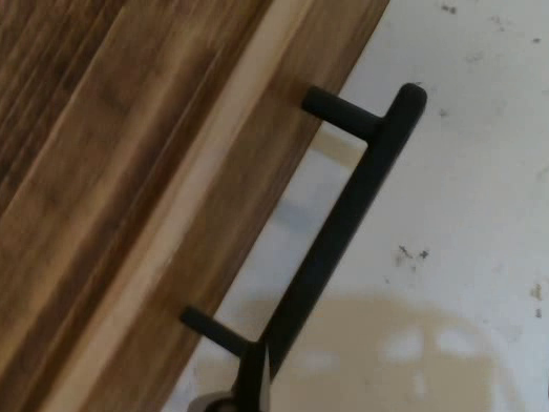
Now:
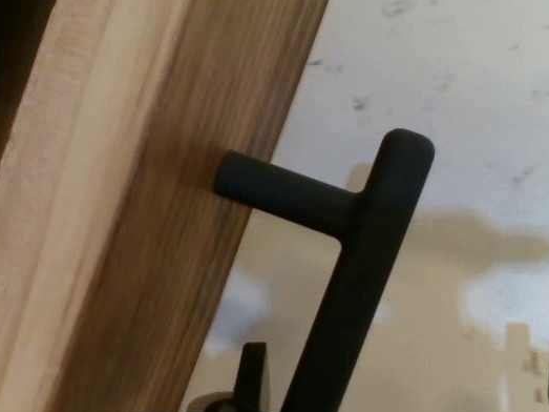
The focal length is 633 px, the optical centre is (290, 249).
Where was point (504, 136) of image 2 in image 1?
[535, 146]
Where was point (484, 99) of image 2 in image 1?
[525, 121]
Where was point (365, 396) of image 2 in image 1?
[421, 299]
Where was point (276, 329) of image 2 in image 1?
[368, 249]
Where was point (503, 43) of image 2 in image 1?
[542, 89]
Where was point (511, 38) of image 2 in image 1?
[547, 86]
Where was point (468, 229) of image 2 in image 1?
[504, 201]
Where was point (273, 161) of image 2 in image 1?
hidden
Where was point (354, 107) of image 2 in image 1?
[440, 115]
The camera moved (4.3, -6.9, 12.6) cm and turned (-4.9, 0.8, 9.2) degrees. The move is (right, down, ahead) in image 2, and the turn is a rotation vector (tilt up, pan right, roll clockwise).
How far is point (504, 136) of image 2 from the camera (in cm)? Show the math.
Match in image 1: (535, 146)
Lens distortion: small
Without the rotation = (535, 146) rotated by (4.9, -0.8, -9.2) degrees = (506, 52)
Disparity in y = 52 − 136 = -84 px
Pixels from centre = 52 − 249 = -197 px
Depth = (focal length × move down − pixels from centre × move ahead) / disparity = (633 × (-6.9) − (-197) × 12.6) / (-84) = (-4367.7 − (-2482.2)) / (-84) = -1885.5 / (-84) = 22.4 cm
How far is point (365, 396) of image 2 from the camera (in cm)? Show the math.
Match in image 1: (421, 299)
Lens distortion: small
Without the rotation = (421, 299) rotated by (4.9, -0.8, -9.2) degrees = (414, 224)
Disparity in y = 224 − 396 = -172 px
Pixels from centre = 224 − 249 = -25 px
Depth = (focal length × move down − pixels from centre × move ahead) / disparity = (633 × (-6.9) − (-25) × 12.6) / (-172) = (-4367.7 − (-315)) / (-172) = -4052.7 / (-172) = 23.6 cm
